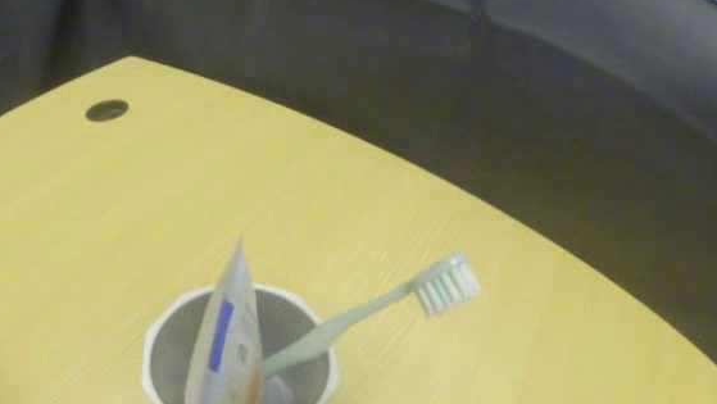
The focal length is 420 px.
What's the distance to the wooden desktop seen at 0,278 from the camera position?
Approximately 23.7 cm.
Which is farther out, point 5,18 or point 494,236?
Point 5,18.
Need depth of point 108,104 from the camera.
Approximately 46.8 cm.
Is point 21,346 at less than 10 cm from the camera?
No.
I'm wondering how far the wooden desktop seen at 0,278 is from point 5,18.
Approximately 72.9 cm.
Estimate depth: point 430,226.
Approximately 37.5 cm.
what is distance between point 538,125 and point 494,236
Approximately 14.9 cm.
